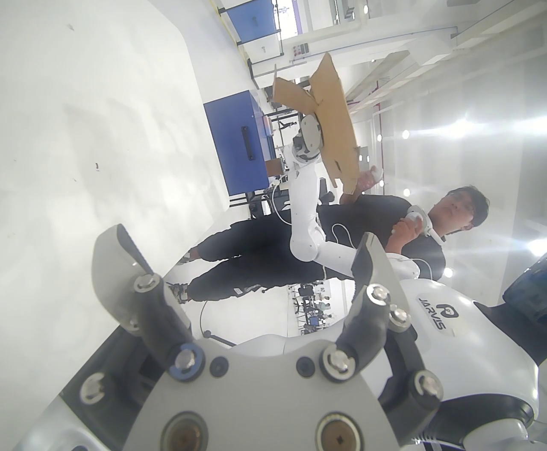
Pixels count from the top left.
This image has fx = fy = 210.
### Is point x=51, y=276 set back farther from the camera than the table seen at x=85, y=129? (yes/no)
no

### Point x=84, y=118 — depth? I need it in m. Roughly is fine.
I'd say 0.27 meters.

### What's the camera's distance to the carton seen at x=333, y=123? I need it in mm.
Roughly 286 millimeters.

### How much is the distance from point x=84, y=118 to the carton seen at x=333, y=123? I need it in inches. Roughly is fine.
About 14 inches.

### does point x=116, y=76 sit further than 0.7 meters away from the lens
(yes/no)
no

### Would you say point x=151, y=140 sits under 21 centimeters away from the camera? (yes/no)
no

